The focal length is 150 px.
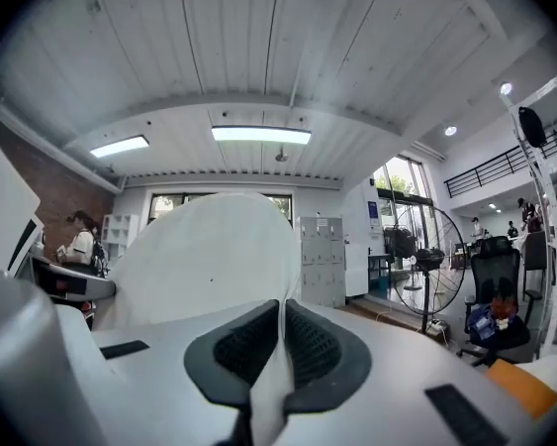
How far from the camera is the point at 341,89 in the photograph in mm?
1415

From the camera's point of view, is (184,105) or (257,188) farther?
(257,188)

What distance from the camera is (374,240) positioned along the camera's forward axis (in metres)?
3.722

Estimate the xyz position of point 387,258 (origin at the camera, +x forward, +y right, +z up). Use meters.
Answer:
(3.407, 2.898, -0.938)

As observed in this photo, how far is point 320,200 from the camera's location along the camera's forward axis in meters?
3.767

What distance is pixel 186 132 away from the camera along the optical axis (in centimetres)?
204.9

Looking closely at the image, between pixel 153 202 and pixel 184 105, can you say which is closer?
pixel 184 105

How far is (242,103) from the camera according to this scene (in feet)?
4.859

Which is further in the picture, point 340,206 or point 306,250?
point 340,206

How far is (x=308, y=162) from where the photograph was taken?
3.036 meters

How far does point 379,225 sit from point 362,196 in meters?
0.973

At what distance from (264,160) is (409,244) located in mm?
4189

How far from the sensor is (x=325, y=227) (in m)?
3.095

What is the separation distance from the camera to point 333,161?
9.751 ft

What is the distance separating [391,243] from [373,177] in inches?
81.94

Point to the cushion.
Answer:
[522, 388]

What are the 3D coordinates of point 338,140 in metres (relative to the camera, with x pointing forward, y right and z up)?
(2.346, 1.054, 1.466)

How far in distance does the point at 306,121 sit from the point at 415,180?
6134mm
